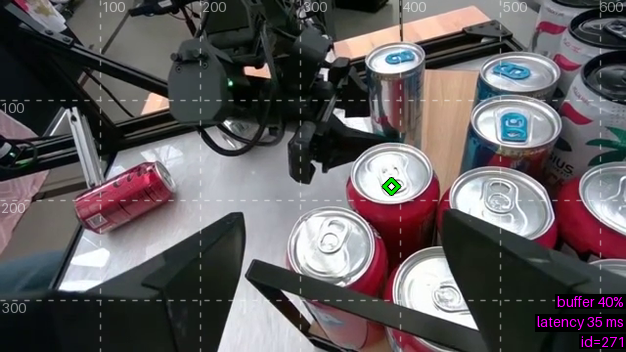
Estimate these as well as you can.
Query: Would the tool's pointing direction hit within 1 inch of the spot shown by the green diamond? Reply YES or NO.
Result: NO
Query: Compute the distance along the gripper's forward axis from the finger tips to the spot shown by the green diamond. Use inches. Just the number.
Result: 3.8
